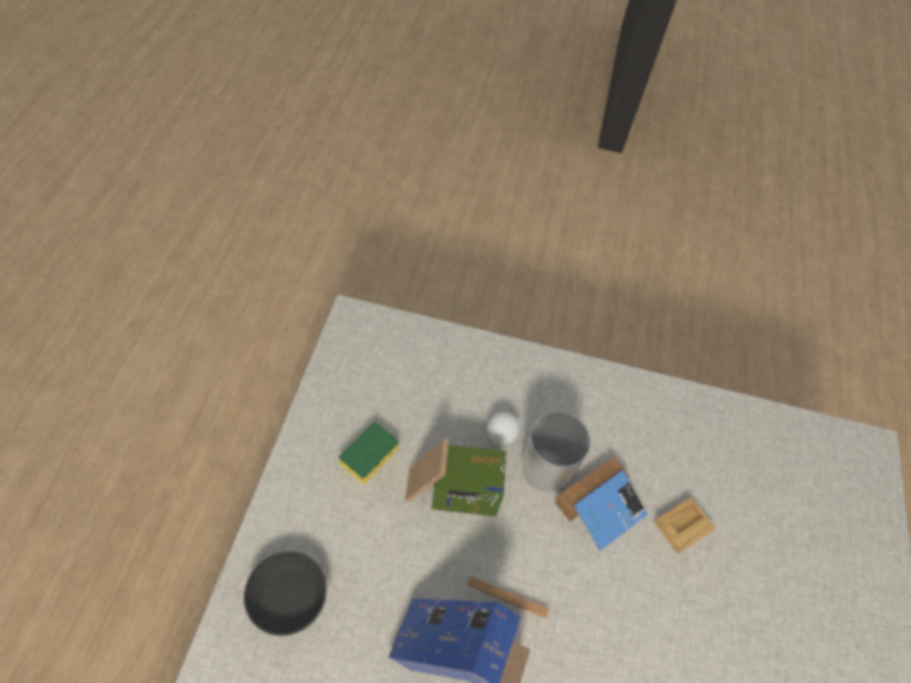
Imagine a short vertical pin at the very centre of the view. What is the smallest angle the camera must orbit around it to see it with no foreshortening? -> ~57 deg.
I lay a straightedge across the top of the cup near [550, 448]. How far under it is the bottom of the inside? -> ~12.6 cm.
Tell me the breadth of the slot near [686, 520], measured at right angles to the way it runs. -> ~2.0 cm.
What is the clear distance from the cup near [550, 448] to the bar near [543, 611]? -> ~17.5 cm.
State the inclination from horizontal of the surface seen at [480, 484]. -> ~1 deg.
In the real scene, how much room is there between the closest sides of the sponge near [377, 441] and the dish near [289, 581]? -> ~14.9 cm.
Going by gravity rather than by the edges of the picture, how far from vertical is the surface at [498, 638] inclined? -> ~56 deg.
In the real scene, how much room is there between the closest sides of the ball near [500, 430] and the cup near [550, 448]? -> ~2.5 cm.
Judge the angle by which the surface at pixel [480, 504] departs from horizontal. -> ~90 deg.
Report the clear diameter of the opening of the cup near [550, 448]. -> ~9.2 cm.
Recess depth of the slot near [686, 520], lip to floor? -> ~1.2 cm.
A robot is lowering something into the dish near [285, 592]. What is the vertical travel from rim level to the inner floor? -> ~4.0 cm.
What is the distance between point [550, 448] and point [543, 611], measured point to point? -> ~27.1 cm.
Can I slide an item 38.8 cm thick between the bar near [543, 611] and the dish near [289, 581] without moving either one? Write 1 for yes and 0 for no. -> 0
